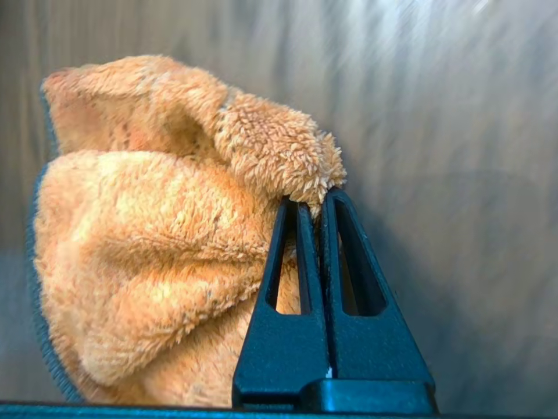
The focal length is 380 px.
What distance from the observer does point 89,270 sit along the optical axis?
0.444 ft

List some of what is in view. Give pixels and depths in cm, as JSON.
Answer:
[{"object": "cloth", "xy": [145, 245], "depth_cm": 12.8}]

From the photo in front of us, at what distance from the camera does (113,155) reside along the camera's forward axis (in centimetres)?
14.1

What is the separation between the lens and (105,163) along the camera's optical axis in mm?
141

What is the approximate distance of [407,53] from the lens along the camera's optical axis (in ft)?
0.402

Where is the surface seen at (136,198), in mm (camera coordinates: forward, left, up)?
(131, 50, 4)

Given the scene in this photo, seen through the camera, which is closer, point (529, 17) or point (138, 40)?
point (529, 17)

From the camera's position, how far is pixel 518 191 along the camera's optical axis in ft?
0.372

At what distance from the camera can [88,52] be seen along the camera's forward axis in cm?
20.9

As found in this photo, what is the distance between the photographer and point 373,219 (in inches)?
5.40

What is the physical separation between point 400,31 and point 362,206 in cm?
6.1

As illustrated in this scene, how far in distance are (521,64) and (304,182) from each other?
0.072 meters

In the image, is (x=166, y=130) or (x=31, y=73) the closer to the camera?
(x=166, y=130)

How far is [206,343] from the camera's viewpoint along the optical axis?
0.130 meters

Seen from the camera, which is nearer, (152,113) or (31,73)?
(152,113)

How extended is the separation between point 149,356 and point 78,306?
1.31 inches

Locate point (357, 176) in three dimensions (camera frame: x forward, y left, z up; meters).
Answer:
(0.137, -0.029, 0.012)

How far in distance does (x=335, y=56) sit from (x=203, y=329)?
0.350 feet
